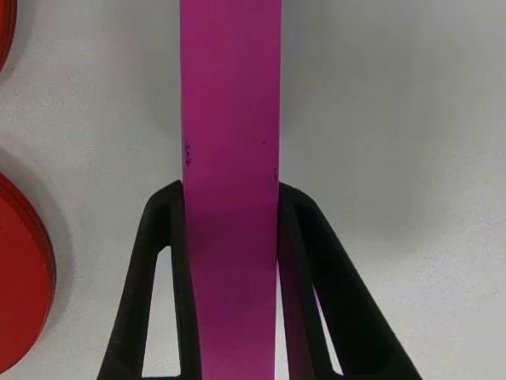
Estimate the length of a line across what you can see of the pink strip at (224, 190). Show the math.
Physical span ≈ 1.9 cm
Edges: (183, 190), (278, 190)
Apparent span = 278 - 183 = 95 px
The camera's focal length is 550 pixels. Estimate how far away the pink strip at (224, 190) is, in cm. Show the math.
Distance from the camera = focal length · physical span / apparent span = 550 · 1.9 / 95 = 11.0 cm
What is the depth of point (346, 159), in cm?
13.5
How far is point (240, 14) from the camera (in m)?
0.098
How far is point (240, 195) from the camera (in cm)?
11.1
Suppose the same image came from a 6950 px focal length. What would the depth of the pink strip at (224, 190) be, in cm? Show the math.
Distance from the camera = focal length · physical span / apparent span = 6950 · 1.9 / 95 = 139.0 cm
